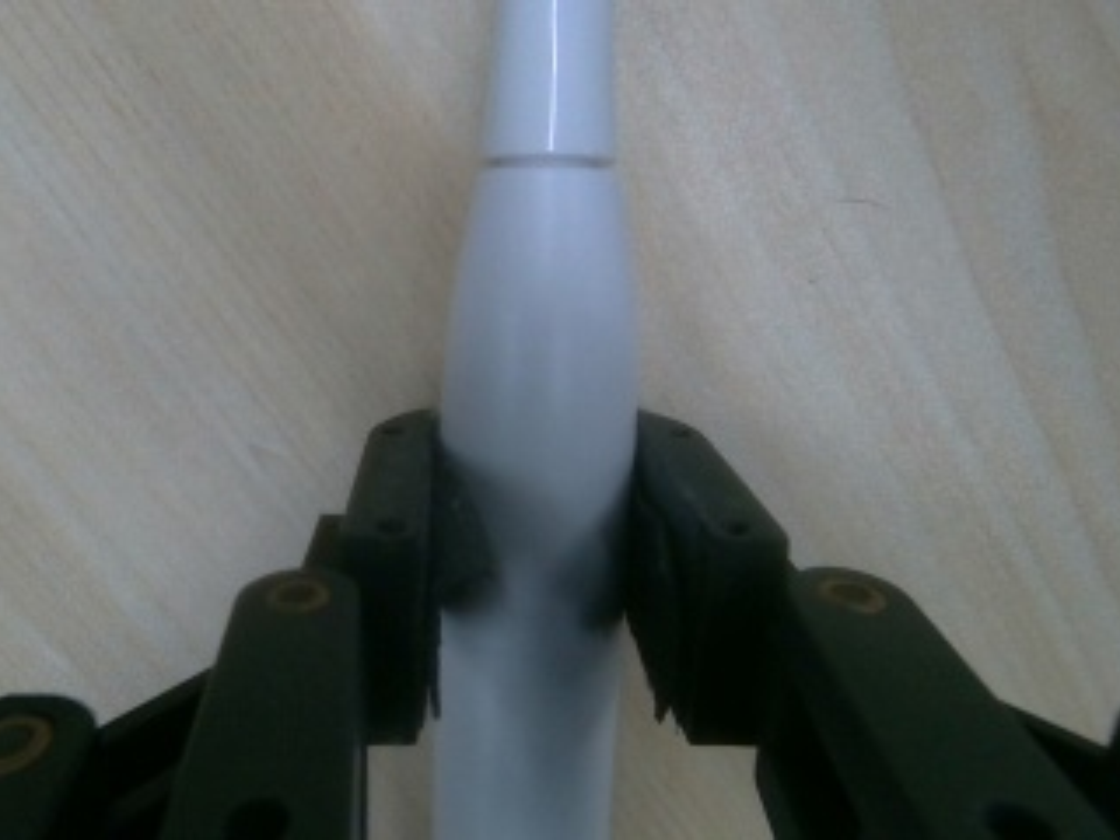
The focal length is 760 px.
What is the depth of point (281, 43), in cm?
10.3
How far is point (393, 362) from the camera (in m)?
0.115
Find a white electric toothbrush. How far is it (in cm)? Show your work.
Position in the image: (540, 334)
Endpoints: (441, 416), (633, 424)
Apparent size = √((633 - 441)² + (424 - 416)²) = 192 px
Physical size ≈ 2.2 cm
Depth = focal length · physical size / apparent size = 760 · 2.2 / 192 = 8.7 cm
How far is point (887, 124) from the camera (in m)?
0.104
